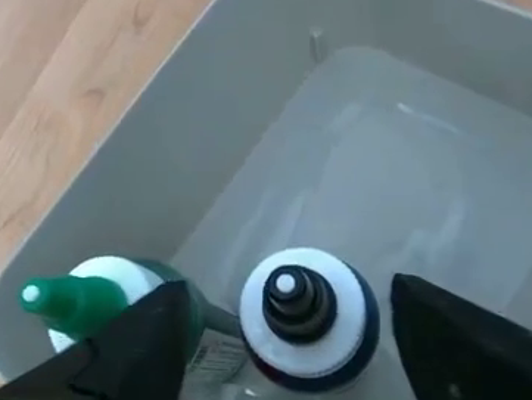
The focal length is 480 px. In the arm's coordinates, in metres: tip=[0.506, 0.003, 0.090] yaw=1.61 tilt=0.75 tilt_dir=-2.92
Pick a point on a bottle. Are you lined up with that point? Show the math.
Bottle: at (305, 315)
Spot straight below the gripper: (286, 289)
Offset right in the image ≈ 0.004 m
Offset up in the image ≈ -0.007 m
Image right, in the arm's axes = (cos(yaw), sin(yaw)) = (cos(1.61), sin(1.61)) = (-0.039, 0.999)
Image up, in the arm's axes = (-sin(yaw), cos(yaw)) = (-0.999, -0.039)
Move = offset right * image right + offset up * image up = 0.004 * (-0.039, 0.999) + (-0.007) * (-0.999, -0.039) = (0.007, 0.004) m
Goal = tip + move = (0.506, 0.003) + (0.007, 0.004) = (0.513, 0.007) m
Length of the move = sqrt(0.007^2 + 0.004^2) = 0.008 m
Lined up (within 0.02 m)? 0.008 < 0.02, so yes
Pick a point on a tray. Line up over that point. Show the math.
Tray: at (208, 111)
Spot straight below the gripper: (286, 289)
Offset right in the image ≈ -0.031 m
Offset up in the image ≈ 0.077 m
Image right, in the arm's axes = (cos(yaw), sin(yaw)) = (cos(1.61), sin(1.61)) = (-0.039, 0.999)
Image up, in the arm's axes = (-sin(yaw), cos(yaw)) = (-0.999, -0.039)
Move = offset right * image right + offset up * image up = -0.031 * (-0.039, 0.999) + 0.077 * (-0.999, -0.039) = (-0.076, -0.034) m
Goal = tip + move = (0.506, 0.003) + (-0.076, -0.034) = (0.430, -0.031) m
Length of the move = sqrt((-0.076)^2 + (-0.034)^2) = 0.083 m
Already lined up (within 0.02 m)? 0.083 >= 0.02, so no
